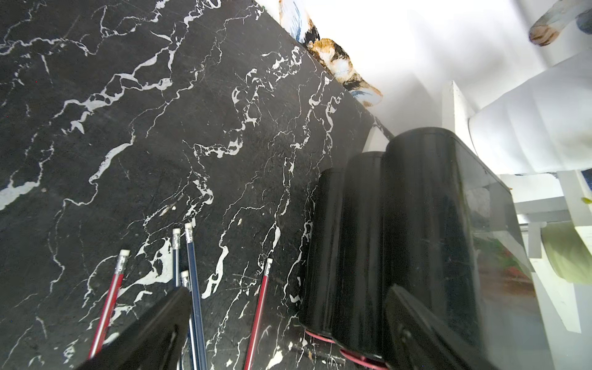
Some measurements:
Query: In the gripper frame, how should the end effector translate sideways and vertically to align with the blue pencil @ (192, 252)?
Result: 10.2cm to the left and 7.2cm down.
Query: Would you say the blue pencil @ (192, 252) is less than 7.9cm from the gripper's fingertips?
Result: No.
